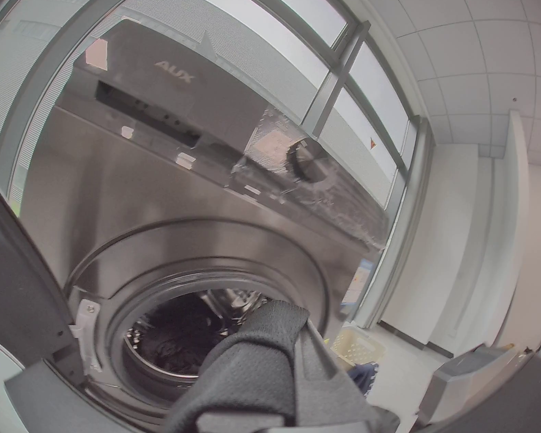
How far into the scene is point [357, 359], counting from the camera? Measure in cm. About 69.3 cm.
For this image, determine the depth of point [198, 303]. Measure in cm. I'd say 49.4 cm.
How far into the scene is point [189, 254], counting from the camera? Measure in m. Point [189, 254] sits about 0.190 m away.
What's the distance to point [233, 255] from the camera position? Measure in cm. 21.5 cm from the camera.
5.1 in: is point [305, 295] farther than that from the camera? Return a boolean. True
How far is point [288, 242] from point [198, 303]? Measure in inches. They're about 16.4 in apart.
